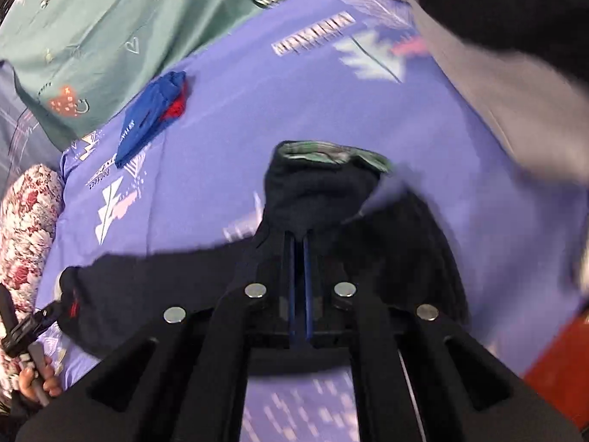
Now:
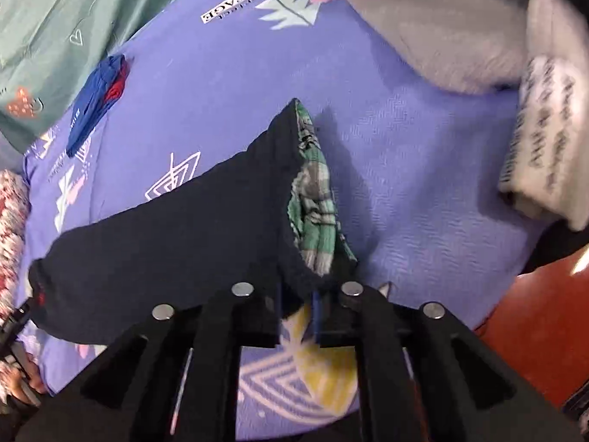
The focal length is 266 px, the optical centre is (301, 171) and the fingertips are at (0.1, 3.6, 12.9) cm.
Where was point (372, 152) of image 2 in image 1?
[472, 233]
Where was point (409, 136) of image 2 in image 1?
[503, 221]
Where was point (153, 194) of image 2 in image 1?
[235, 235]
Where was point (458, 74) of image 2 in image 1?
[547, 166]
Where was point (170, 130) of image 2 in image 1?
[243, 165]
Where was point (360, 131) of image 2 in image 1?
[460, 213]
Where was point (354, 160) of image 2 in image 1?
[456, 240]
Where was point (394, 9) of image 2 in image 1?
[484, 83]
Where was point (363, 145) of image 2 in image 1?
[464, 227]
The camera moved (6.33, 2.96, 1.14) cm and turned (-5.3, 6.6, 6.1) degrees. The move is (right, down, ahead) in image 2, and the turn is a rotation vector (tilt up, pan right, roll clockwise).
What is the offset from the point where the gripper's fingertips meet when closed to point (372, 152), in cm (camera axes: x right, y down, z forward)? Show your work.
In image 1: (472, 233)
Lens distortion: too large to triangulate
Depth ≈ 16.9 cm
Right of the camera = (x - centre x) · depth / focal length = (372 - 301) · 16.9 / 266 = 4.5 cm
Down from the camera = (y - centre y) · depth / focal length = (152 - 171) · 16.9 / 266 = -1.2 cm
Offset = (right, down, depth) - fingertips = (4.5, -1.2, 16.9) - (0.1, 3.6, 12.9) = (4.4, -4.8, 4.0) cm
Between the fingers? no
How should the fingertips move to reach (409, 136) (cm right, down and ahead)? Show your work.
In image 1: (503, 221)
Lens distortion: too large to triangulate
Depth ≈ 16.0 cm
Right of the camera ≈ 6.9 cm
Down from the camera ≈ -2.3 cm
Offset = (right, down, depth) - fingertips = (6.9, -2.3, 16.0) - (0.1, 3.6, 12.9) = (6.8, -5.9, 3.1) cm
Between the fingers? no
